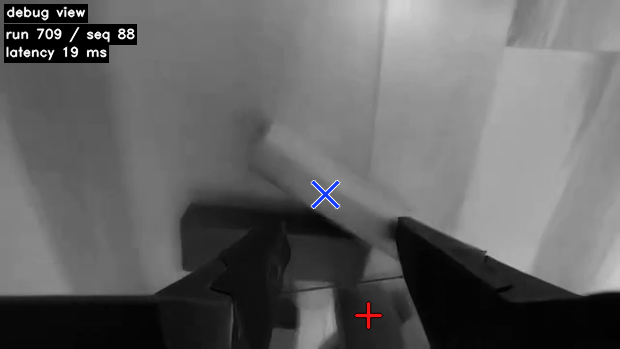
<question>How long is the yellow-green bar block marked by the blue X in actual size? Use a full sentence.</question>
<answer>The true length of the yellow-green bar block marked by the blue X, not its pixel size, is 5.6 cm.</answer>
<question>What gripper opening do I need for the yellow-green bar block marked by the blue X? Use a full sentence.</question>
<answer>Edge to edge, the yellow-green bar block marked by the blue X spans 1.8 cm.</answer>
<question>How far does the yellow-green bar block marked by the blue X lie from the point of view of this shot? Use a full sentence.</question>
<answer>From the lens, the yellow-green bar block marked by the blue X is about 10.4 cm away.</answer>
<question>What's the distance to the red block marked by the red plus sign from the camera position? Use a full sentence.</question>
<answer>The distance from the camera to the red block marked by the red plus sign is 13.7 cm.</answer>
